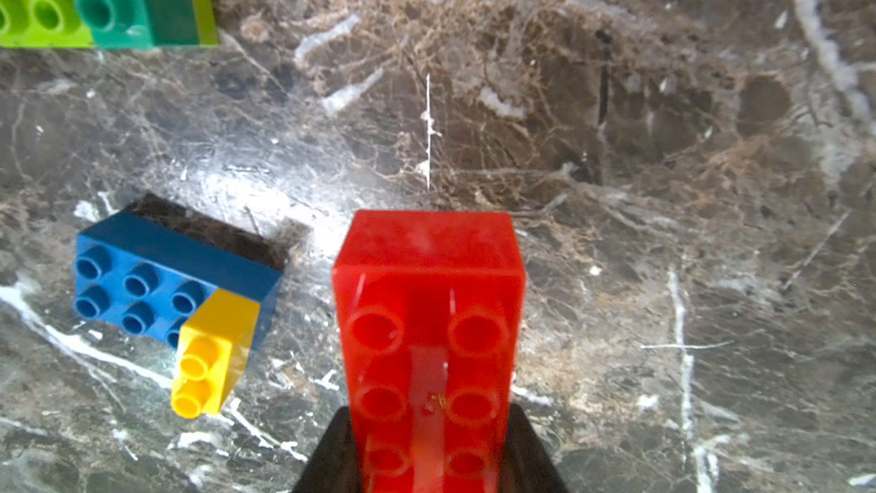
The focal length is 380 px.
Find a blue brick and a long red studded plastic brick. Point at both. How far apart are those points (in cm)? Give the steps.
Blue brick: at (146, 272), depth ≈ 12.8 cm
Long red studded plastic brick: at (429, 272), depth ≈ 6.2 cm
Difference across the image ≈ 9.7 cm
Depth difference = 12.8 - 6.2 = 6.6 cm
Distance = √(difference across the image² + depth difference²) = √(9.7² + 6.6²) = 11.7 cm
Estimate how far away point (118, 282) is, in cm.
13.2
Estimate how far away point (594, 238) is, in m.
0.14
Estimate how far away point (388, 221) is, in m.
0.07
